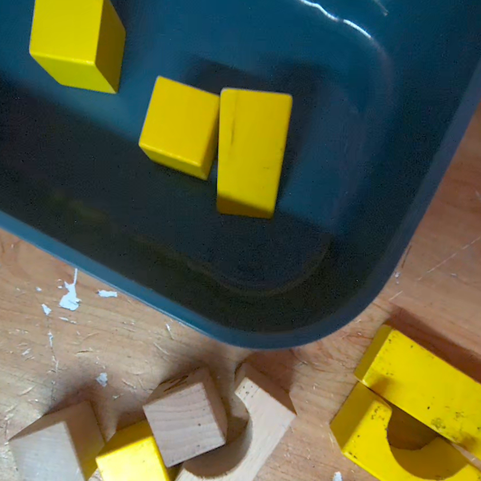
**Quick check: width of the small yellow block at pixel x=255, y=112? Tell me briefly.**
About 3 cm.

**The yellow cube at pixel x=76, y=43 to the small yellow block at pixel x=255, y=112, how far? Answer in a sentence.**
My estimate is 8 cm.

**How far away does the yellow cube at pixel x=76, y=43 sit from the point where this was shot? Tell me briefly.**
17 cm.

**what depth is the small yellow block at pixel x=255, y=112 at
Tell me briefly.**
Looks like 16 cm.

